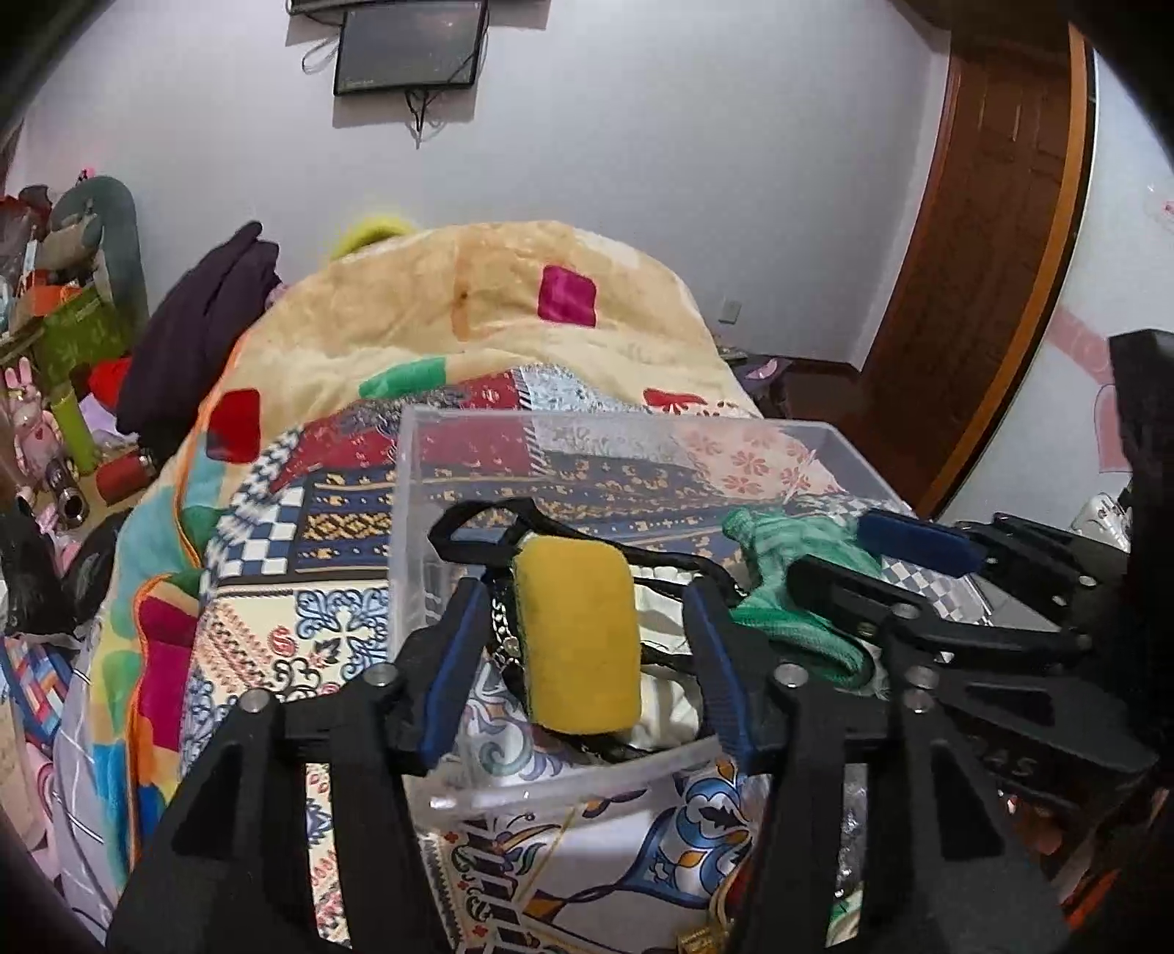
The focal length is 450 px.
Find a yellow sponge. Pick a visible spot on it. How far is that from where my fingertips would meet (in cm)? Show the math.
Where the fingertips would meet: at (586, 591), depth ≈ 13.1 cm
Yellow sponge: at (572, 588), depth ≈ 13.3 cm
Forward = object depth - fingertip depth = 13.3 - 13.1 = 0.2 cm
Right of the fingertips ≈ -0.4 cm
Down from the fingertips ≈ 0.0 cm
Distance = sqrt(forward^2 + right^2 + down^2) = sqrt(0.2^2 + (-0.4)^2 + 0.0^2) = 0.4 cm
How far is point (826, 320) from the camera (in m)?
1.802
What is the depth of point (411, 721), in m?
0.068
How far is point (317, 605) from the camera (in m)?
0.182
